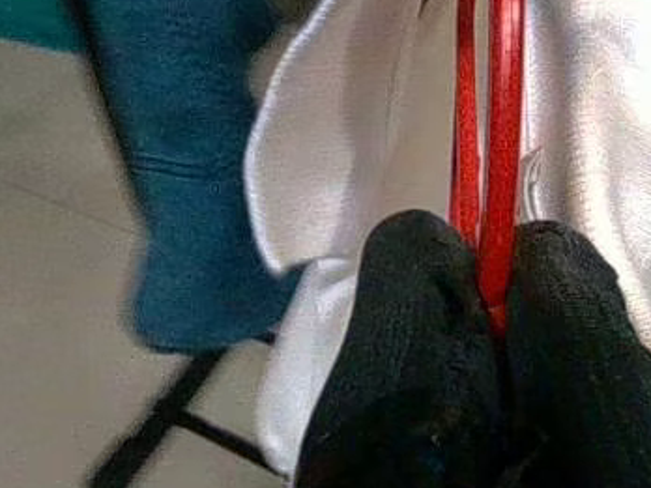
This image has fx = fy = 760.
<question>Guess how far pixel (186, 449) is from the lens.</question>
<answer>Approx. 36.0 in.</answer>
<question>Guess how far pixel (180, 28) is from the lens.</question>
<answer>Approx. 13.2 in.</answer>
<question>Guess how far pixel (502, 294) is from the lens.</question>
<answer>Approx. 3.3 in.</answer>
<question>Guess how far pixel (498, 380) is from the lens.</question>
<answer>Approx. 2.8 in.</answer>
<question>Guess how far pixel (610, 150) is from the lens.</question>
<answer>Approx. 4.9 in.</answer>
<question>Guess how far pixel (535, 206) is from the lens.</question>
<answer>Approx. 4.9 in.</answer>
